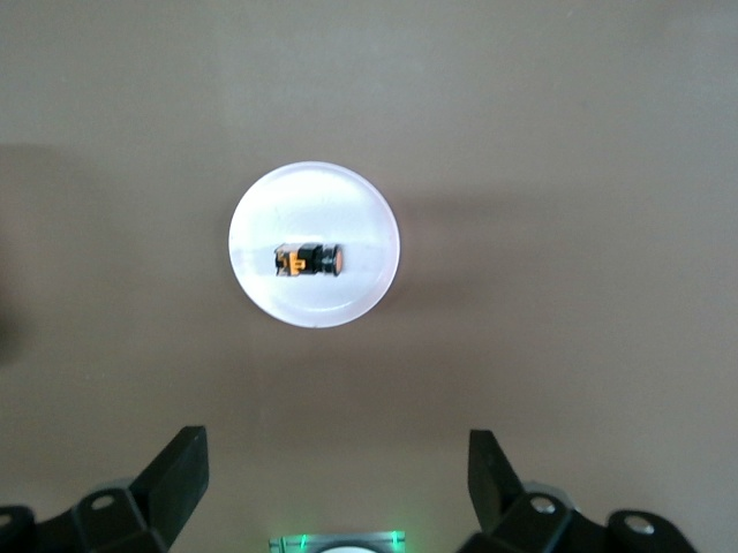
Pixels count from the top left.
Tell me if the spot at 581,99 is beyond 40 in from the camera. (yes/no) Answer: No.
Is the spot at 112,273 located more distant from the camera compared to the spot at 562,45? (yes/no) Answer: Yes.
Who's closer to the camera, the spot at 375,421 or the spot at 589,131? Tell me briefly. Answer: I'd say the spot at 589,131.
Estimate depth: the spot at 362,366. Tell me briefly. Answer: The spot at 362,366 sits about 21.7 in away.
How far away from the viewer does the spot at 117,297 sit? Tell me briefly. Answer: That's 20.5 in.
